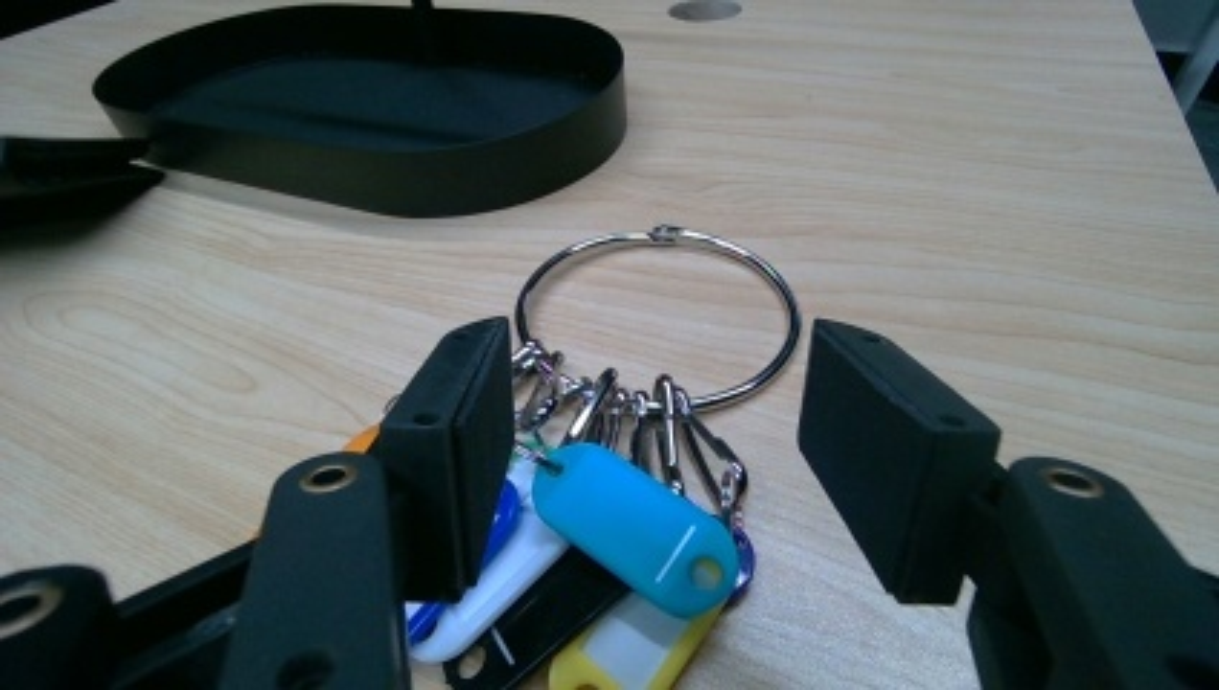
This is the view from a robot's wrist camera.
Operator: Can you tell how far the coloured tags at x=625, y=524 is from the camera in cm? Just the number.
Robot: 12.9
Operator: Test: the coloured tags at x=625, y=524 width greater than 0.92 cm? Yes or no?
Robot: Yes
